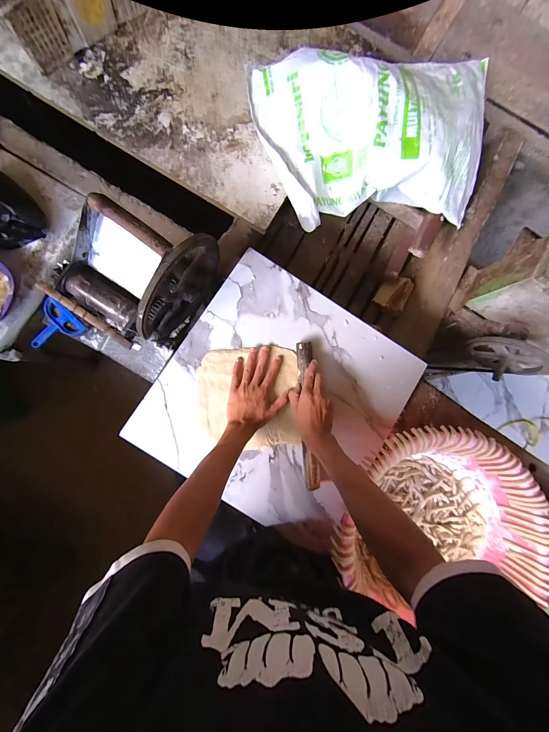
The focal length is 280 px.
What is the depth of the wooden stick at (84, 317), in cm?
59.0
